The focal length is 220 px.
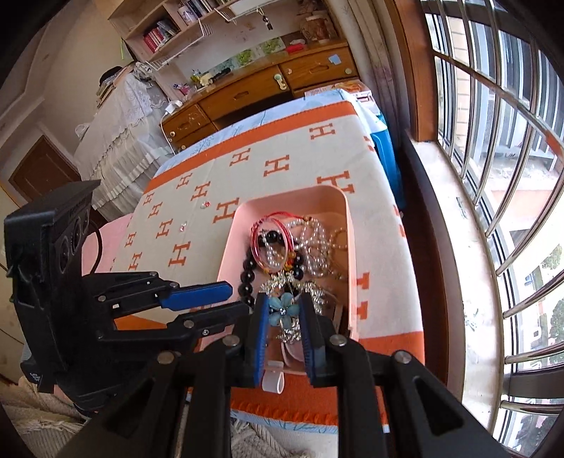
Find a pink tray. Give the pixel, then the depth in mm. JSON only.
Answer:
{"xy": [292, 194], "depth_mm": 230}

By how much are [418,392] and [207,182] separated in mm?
457

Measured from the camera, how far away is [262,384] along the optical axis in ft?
0.486

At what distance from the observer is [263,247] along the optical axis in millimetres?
245

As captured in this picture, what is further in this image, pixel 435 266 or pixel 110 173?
pixel 110 173

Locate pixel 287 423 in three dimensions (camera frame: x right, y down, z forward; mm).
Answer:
(4, 163, 143)

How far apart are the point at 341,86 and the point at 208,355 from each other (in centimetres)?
93.9

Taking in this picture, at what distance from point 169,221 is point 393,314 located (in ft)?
1.405

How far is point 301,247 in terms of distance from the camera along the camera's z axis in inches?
8.62

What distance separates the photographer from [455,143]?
520 millimetres

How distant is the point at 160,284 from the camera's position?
0.149 metres

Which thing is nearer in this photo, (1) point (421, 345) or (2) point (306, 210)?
(1) point (421, 345)

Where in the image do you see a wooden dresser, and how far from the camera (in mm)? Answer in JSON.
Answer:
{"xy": [246, 92], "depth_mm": 885}

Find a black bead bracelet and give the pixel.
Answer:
(246, 278)

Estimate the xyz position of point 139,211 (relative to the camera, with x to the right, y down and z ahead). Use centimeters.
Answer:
(-42.9, -9.3, 53.8)

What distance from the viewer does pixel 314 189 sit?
0.715ft

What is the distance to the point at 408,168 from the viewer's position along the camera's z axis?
3.124ft

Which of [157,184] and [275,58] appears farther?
[275,58]

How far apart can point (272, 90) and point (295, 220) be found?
3.104ft

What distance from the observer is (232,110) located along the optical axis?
984 mm

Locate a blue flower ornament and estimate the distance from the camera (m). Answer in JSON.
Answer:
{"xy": [282, 310], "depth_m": 0.120}
